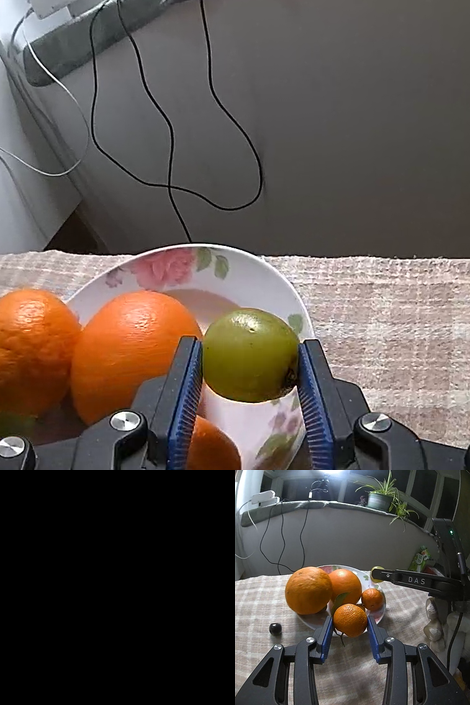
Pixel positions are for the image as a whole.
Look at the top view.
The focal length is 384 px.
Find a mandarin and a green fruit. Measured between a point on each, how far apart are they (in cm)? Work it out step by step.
Mandarin: pixel (209, 461), depth ≈ 11.7 cm
Green fruit: pixel (250, 354), depth ≈ 11.3 cm
Difference in the image plane ≈ 4.3 cm
Depth difference = 11.7 − 11.3 = 0.4 cm
Distance = √(difference in the image plane² + depth difference²) = √(4.3² + 0.4²) = 4.3 cm
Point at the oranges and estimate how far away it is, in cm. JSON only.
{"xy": [18, 352], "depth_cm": 14.4}
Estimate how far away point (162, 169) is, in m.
0.57
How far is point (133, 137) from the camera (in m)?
0.54
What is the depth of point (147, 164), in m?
0.57
